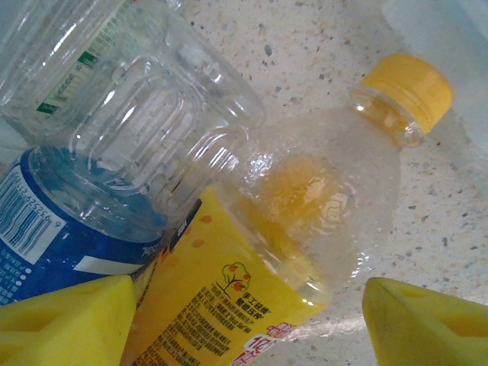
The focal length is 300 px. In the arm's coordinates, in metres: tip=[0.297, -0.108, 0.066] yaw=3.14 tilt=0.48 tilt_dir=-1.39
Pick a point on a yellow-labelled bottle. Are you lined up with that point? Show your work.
Yellow-labelled bottle: at (292, 223)
Where the gripper would land: (248, 291)
Gap right in the image ≈ 0.013 m
Gap up in the image ≈ 0.022 m
Image right, in the arm's axes = (cos(yaw), sin(yaw)) = (cos(3.14), sin(3.14)) = (-1.000, 0.002)
Image up, in the arm's axes = (-sin(yaw), cos(yaw)) = (-0.002, -1.000)
Move = gap right × image right + gap up × image up = 0.013 × (-1.000, 0.002) + 0.022 × (-0.002, -1.000) = (-0.013, -0.022) m
New position = tip + move = (0.297, -0.108) + (-0.013, -0.022) = (0.284, -0.130) m
Length of the move = √((-0.013)² + (-0.022)²) = 0.026 m
Lined up (within 0.02 m)? 0.026 ≥ 0.02, so no
